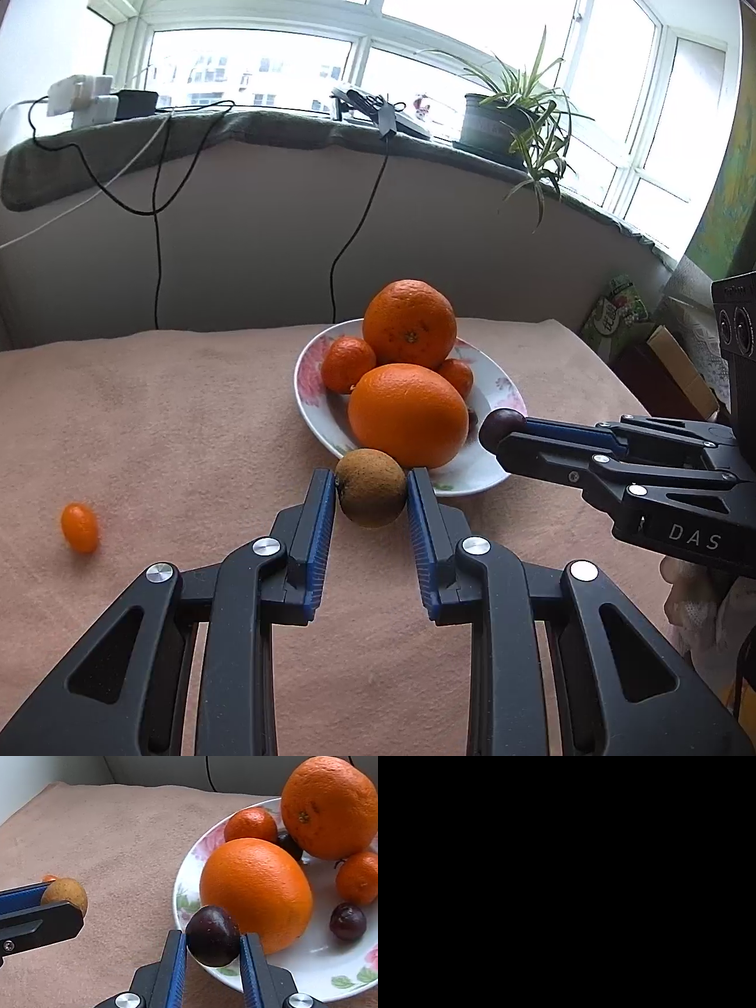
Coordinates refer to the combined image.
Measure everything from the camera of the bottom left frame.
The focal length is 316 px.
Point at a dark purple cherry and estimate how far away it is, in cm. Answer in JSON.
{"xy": [212, 935], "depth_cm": 11.7}
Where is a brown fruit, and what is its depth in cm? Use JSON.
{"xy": [64, 893], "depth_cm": 14.6}
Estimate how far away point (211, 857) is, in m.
0.195
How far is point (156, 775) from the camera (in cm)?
58.8
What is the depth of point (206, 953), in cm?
11.7
